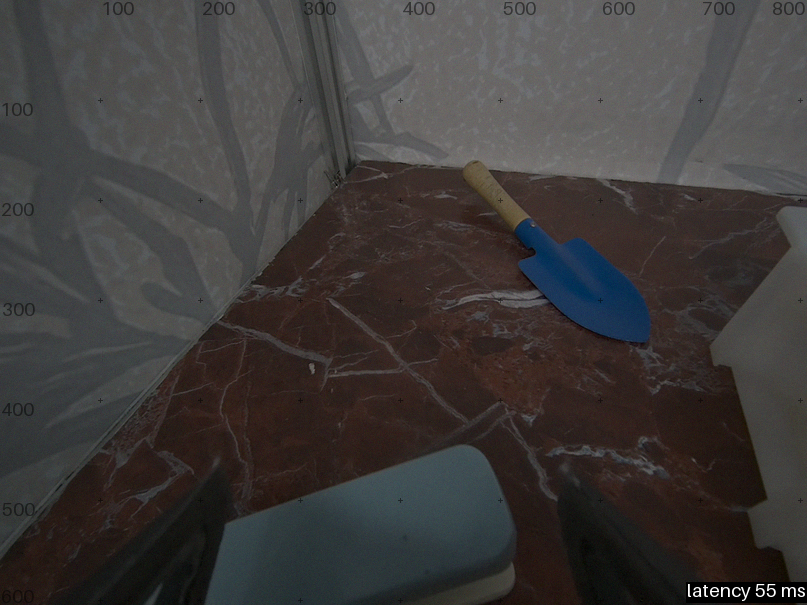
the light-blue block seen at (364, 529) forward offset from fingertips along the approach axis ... 0.6 centimeters
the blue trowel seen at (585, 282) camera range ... 24.9 centimeters
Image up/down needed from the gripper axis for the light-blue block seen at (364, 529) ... down
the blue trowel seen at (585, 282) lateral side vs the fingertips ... right
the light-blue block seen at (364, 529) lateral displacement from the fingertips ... left: 0.8 centimeters
